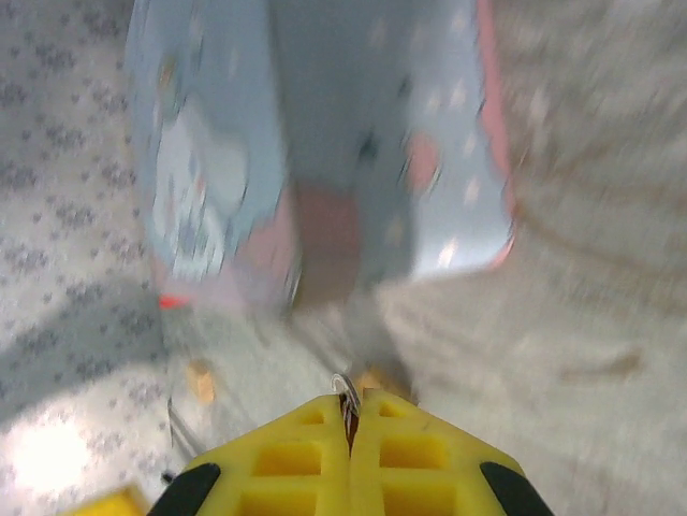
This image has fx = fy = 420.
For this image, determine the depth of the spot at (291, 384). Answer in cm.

~27.1 cm.

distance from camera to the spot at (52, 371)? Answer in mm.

~601 mm.

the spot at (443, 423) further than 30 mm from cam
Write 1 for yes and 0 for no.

1

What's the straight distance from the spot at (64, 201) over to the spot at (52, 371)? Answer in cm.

~24.8 cm.

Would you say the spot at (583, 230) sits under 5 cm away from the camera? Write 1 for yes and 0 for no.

0

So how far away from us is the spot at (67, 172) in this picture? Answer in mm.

~616 mm.

